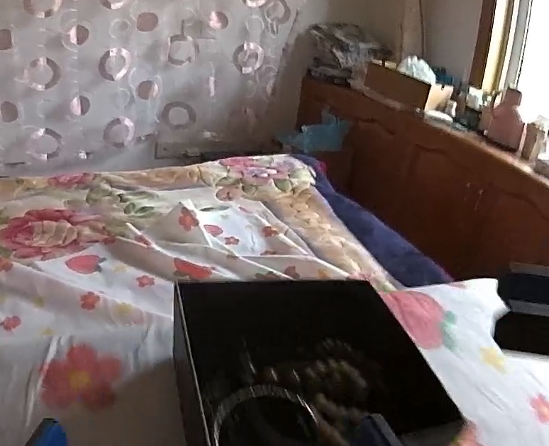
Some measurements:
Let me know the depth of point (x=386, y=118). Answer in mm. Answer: 1768 mm, roughly.
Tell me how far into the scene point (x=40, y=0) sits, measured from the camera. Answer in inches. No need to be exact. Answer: About 56 in from the camera.
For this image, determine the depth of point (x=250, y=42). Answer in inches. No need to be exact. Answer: I'd estimate 77 in.
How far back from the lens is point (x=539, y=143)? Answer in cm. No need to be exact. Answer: I'd say 139 cm.
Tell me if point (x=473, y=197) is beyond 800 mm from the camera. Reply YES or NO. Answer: YES
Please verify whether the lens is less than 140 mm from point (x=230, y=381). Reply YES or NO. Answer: NO
